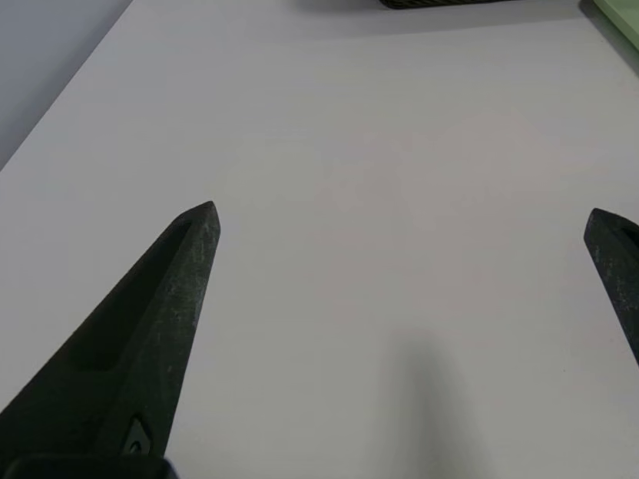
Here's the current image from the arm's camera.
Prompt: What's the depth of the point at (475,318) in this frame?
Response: The depth is 0.201 m.

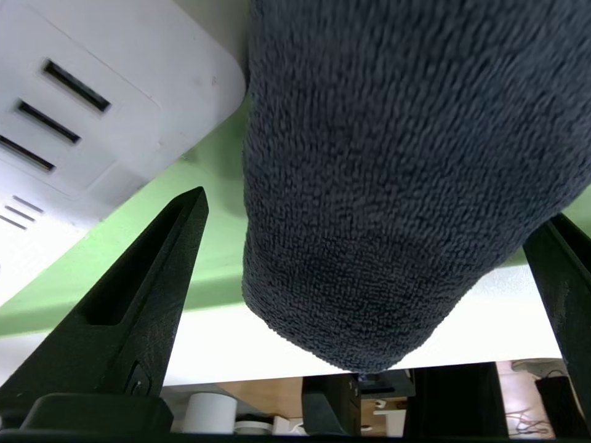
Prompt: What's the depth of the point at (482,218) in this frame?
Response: The depth is 0.075 m.

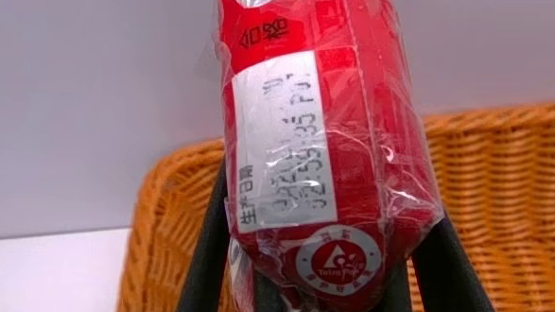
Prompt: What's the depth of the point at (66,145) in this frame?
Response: The depth is 0.359 m.

